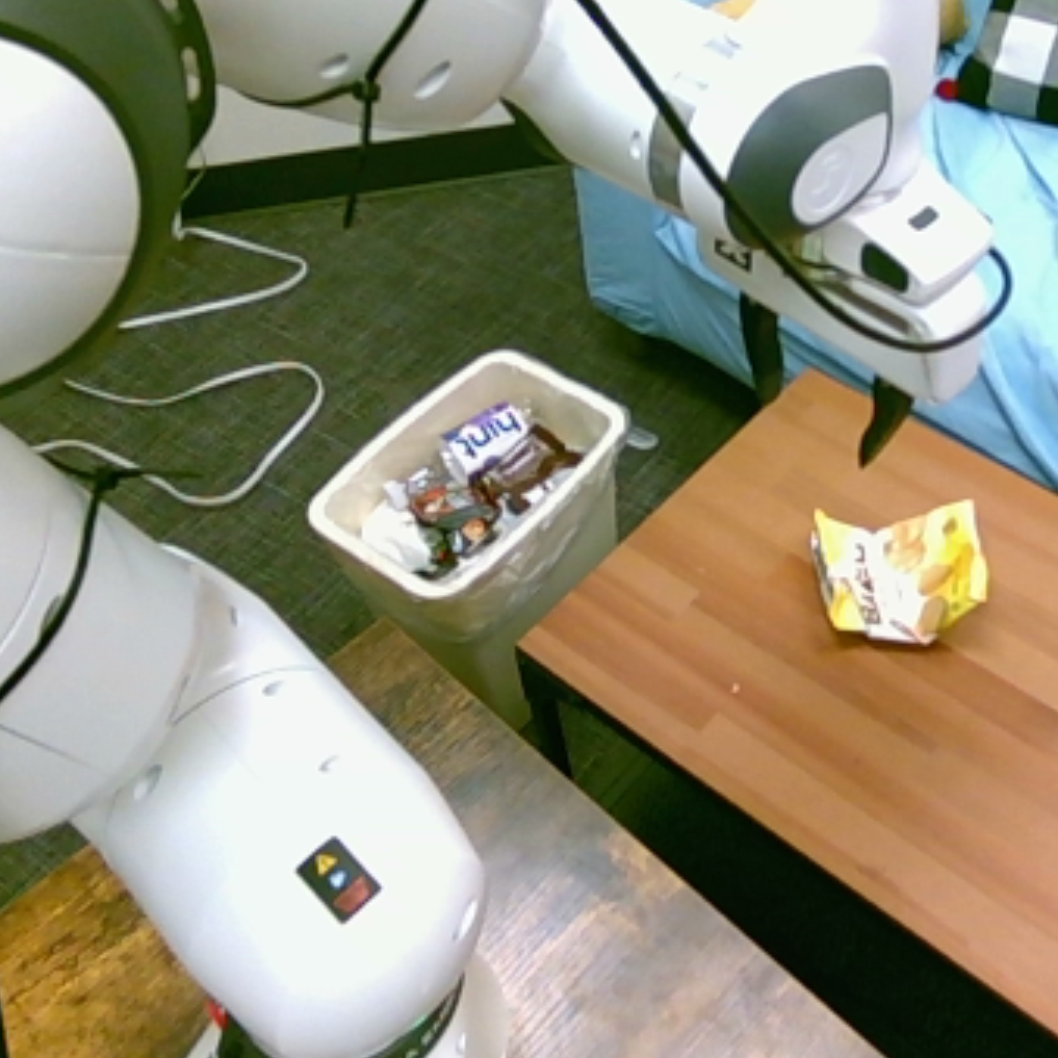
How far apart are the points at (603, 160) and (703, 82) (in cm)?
7.4
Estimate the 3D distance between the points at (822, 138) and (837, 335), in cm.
20.6
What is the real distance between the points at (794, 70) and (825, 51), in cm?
2.2
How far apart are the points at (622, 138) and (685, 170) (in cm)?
4.0
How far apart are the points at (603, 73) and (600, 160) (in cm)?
4.4
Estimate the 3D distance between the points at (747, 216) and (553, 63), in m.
0.119
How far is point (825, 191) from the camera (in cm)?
57.3
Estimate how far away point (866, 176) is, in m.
0.591
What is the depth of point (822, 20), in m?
0.556
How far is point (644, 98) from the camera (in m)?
0.566
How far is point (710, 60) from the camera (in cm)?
55.4
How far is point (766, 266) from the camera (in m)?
0.754
